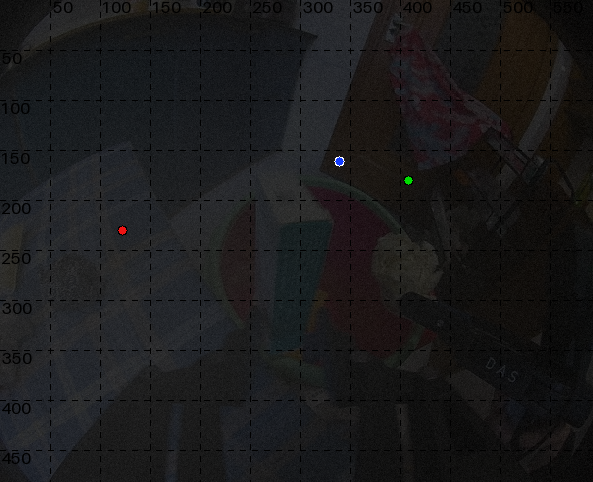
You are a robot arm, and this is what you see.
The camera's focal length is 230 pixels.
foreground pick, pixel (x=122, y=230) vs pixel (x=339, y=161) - Pixel (x=122, y=230)
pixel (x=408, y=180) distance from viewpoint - 1.04 m
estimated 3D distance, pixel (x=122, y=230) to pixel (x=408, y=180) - 1.22 m
